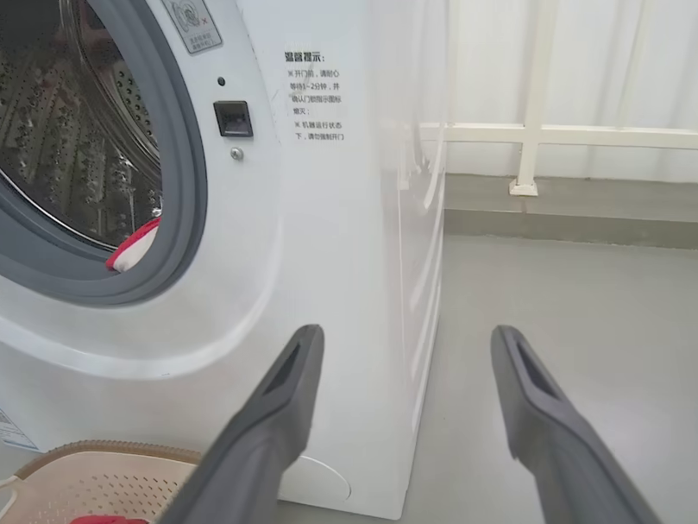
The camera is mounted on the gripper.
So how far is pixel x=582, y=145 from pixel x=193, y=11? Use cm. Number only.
120.9
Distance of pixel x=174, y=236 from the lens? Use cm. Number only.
35.0
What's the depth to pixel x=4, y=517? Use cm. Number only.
43.2
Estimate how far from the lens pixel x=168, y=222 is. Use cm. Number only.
34.4
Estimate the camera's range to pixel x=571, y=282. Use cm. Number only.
90.5
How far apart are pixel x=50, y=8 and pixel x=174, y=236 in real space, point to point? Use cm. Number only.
52.6
